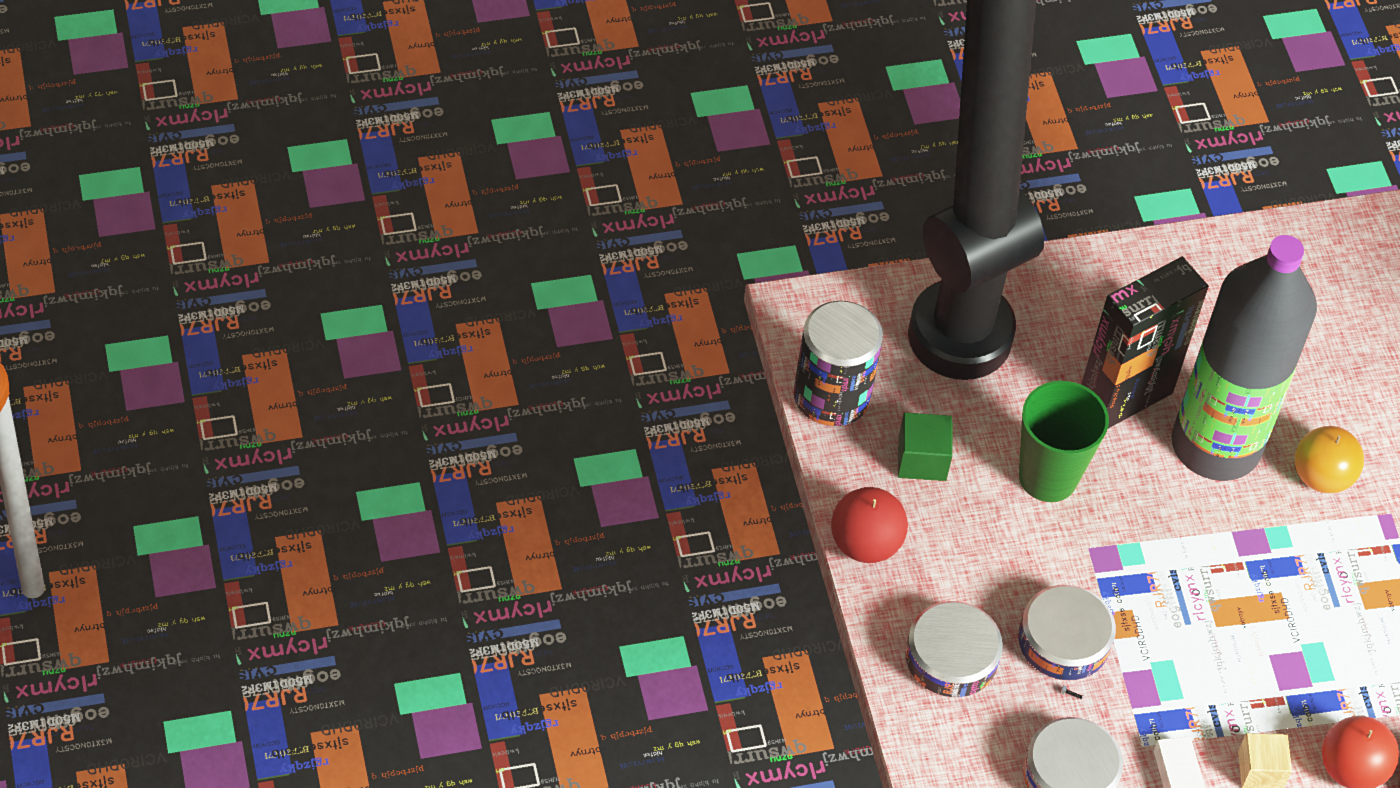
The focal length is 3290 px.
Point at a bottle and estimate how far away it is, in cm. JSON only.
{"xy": [1245, 364], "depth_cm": 295.9}
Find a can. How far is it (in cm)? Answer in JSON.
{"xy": [1066, 632], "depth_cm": 297.0}
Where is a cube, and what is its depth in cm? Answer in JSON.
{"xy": [925, 446], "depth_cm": 305.9}
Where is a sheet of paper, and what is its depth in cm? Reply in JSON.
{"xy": [1257, 627], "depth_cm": 302.7}
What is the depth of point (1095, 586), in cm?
304.0
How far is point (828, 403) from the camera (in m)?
3.084
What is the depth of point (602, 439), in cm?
420.5
